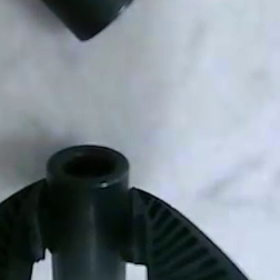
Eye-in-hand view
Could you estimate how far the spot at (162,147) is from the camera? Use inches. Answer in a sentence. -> The distance between the lens and the spot at (162,147) is 5.0 inches.
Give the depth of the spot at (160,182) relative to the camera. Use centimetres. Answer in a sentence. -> The spot at (160,182) lies at roughly 13.2 centimetres from the camera.
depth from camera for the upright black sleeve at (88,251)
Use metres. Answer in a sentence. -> From the viewpoint of this photo, the upright black sleeve at (88,251) is 0.111 metres away.
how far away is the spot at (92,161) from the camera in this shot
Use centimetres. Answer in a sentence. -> The spot at (92,161) lies at roughly 11.4 centimetres from the camera.
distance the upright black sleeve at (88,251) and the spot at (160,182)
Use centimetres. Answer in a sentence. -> The spot at (160,182) lies at a distance from the upright black sleeve at (88,251) of about 3.0 centimetres.
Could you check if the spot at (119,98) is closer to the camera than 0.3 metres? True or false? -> true
